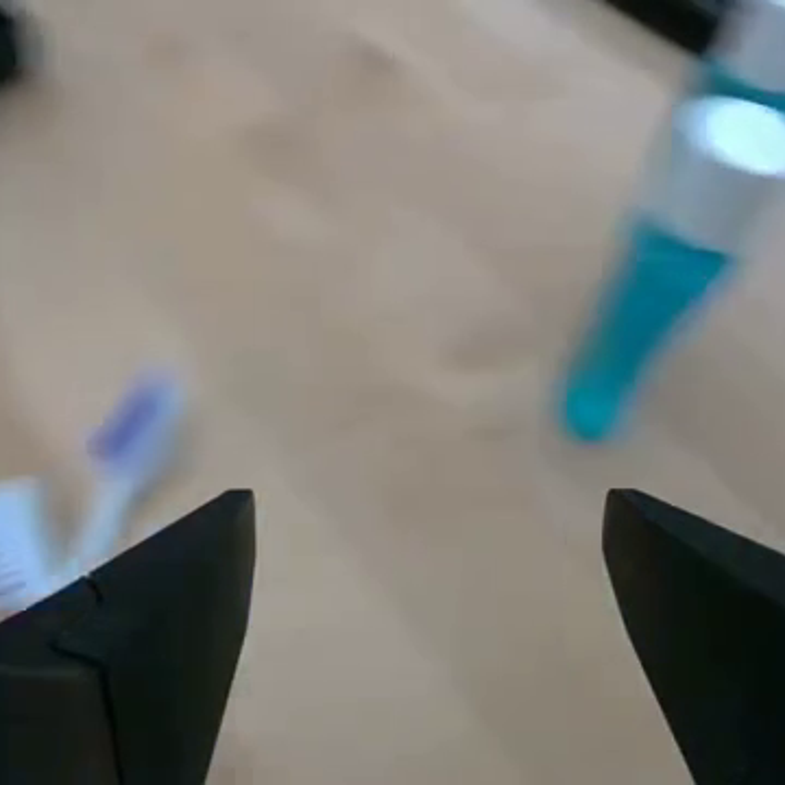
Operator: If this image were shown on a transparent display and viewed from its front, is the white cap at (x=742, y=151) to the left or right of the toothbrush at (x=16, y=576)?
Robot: right
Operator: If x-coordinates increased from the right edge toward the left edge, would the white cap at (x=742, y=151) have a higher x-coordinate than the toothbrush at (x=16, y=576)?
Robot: no
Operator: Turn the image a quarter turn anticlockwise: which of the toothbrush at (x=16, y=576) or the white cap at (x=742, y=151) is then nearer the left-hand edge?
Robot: the white cap
